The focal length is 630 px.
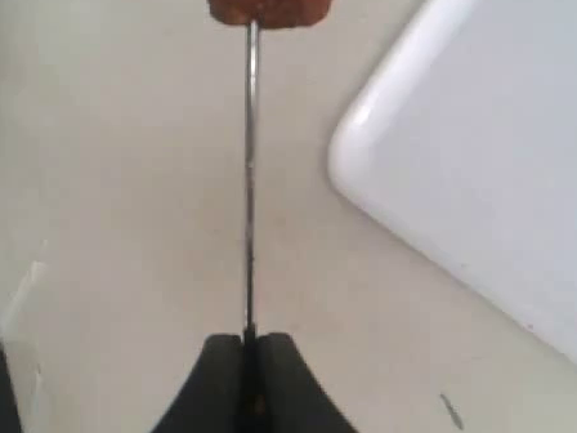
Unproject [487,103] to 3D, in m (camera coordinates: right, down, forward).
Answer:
(0.079, -0.045, 0.261)

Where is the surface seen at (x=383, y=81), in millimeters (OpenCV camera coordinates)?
(43, -62, 295)

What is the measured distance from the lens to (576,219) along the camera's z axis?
0.722 ft

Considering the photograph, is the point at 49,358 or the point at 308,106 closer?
the point at 308,106

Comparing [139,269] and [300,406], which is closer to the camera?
[300,406]

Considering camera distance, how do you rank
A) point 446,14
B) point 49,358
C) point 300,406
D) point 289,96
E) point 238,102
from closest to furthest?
point 300,406 < point 446,14 < point 289,96 < point 238,102 < point 49,358

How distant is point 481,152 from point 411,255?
0.05m

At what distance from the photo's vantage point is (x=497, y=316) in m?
0.23

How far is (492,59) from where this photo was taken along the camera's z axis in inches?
10.57

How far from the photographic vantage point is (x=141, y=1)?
55.2 centimetres

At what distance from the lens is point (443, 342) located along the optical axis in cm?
23.9

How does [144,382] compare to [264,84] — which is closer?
[144,382]

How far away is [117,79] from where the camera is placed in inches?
20.63

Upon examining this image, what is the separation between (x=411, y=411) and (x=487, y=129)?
0.367ft

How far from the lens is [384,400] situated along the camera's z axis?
9.66 inches

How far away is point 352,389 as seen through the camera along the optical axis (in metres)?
0.26

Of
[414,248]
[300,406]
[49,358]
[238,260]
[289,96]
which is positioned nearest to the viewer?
[300,406]

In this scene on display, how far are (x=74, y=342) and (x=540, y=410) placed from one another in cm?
30.0

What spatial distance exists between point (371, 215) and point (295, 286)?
0.170 ft

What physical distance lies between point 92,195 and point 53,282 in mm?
71

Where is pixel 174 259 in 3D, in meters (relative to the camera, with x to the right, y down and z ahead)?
(-0.067, 0.025, 0.371)

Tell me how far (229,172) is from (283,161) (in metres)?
0.04

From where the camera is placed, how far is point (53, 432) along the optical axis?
38.7 cm
